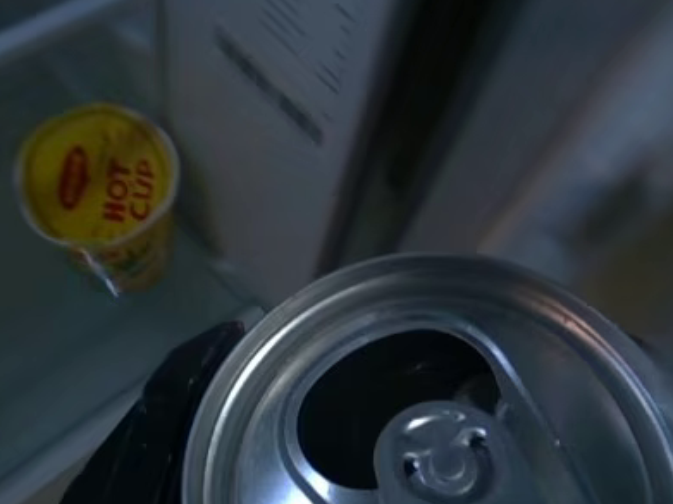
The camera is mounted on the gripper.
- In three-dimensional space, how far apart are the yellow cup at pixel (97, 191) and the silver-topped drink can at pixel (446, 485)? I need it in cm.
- Somewhere around 39.8 cm.
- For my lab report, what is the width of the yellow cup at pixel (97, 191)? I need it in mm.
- 98 mm or so.
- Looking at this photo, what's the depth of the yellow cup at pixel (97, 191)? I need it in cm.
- The yellow cup at pixel (97, 191) sits about 41.8 cm away.
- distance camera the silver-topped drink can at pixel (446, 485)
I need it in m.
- It's 0.067 m away.
